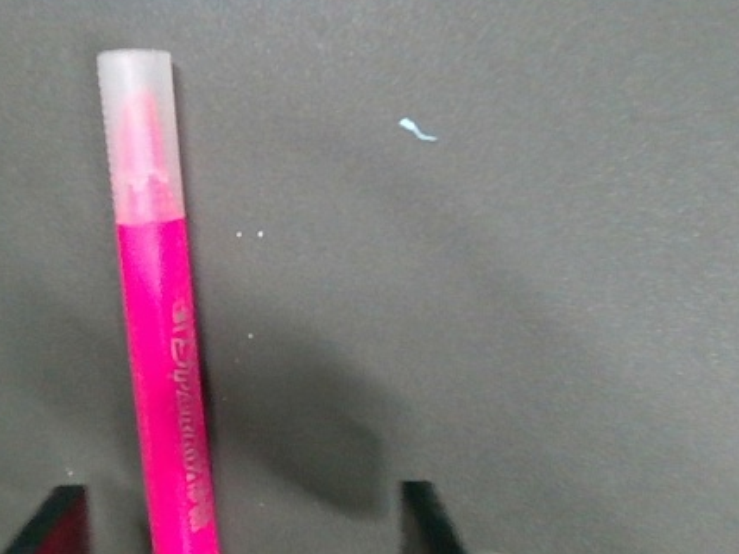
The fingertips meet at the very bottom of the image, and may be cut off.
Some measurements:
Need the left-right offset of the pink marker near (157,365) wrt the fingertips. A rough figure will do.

2 centimeters left

